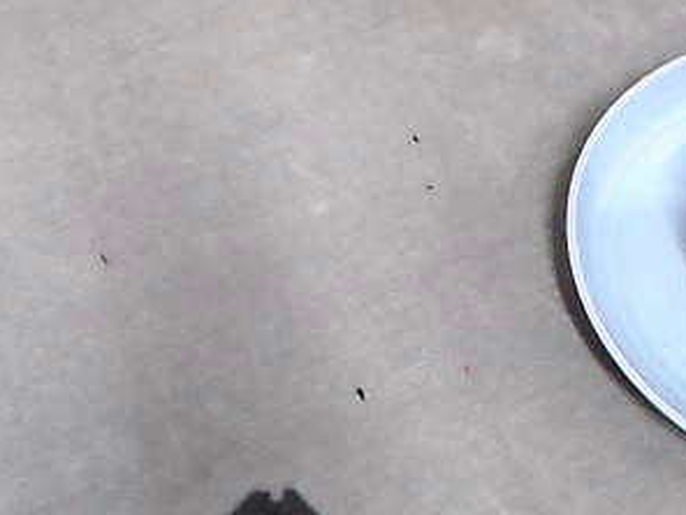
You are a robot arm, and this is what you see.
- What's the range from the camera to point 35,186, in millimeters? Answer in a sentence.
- Point 35,186 has a depth from the camera of 458 millimeters.
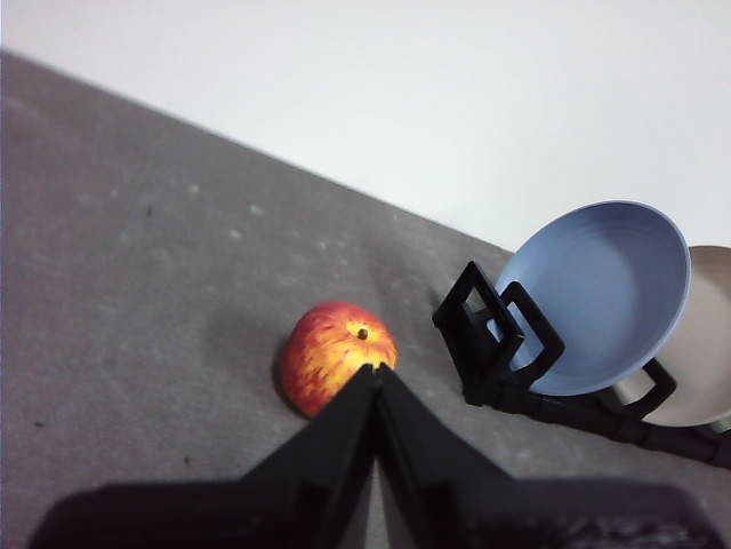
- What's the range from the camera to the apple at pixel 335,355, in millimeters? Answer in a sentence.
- The apple at pixel 335,355 has a depth from the camera of 316 millimeters.
